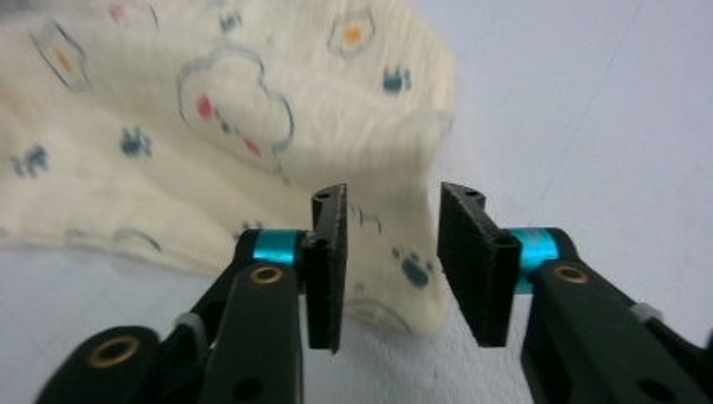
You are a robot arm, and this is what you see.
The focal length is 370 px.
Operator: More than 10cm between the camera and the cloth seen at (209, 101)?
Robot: Yes
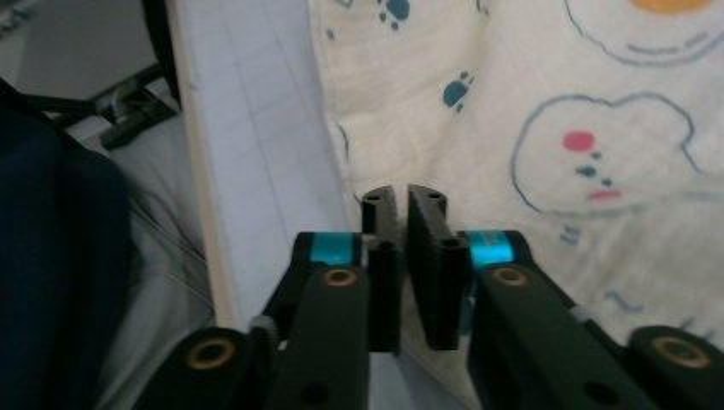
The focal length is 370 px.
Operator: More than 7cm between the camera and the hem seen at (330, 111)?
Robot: Yes
